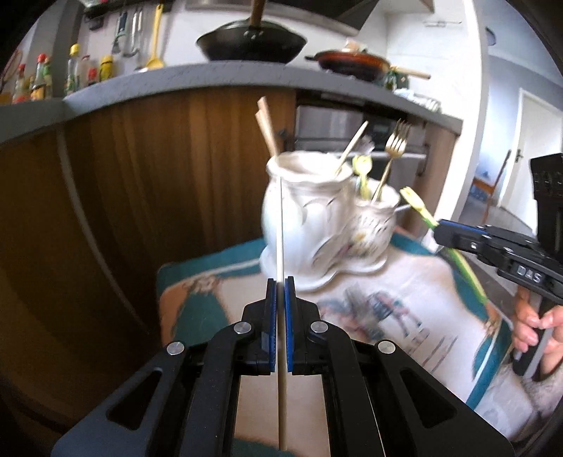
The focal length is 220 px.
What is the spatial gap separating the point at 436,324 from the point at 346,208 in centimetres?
20.1

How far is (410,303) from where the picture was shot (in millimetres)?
247

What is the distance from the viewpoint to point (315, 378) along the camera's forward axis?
173 millimetres

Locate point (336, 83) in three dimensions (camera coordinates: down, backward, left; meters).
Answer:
(-0.318, -0.375, -0.118)

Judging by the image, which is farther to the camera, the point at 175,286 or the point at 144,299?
the point at 144,299

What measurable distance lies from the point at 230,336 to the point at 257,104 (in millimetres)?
405

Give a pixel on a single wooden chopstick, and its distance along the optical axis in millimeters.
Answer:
[279,252], 143 millimeters

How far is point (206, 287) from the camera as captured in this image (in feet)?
0.836

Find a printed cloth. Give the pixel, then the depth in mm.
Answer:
[405, 316], 230 mm

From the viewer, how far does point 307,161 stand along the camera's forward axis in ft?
0.782

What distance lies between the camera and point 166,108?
0.287 metres

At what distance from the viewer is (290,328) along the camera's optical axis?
3.23 inches

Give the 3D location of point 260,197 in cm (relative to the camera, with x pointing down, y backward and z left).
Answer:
(-7.9, -47.8, 4.8)

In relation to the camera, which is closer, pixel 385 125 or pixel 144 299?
pixel 144 299

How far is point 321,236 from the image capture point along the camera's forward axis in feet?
0.678

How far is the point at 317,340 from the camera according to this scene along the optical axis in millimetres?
74

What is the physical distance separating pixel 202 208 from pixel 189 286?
0.214 meters

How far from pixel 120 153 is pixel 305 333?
1.312 ft

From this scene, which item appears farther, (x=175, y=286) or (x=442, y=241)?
(x=175, y=286)
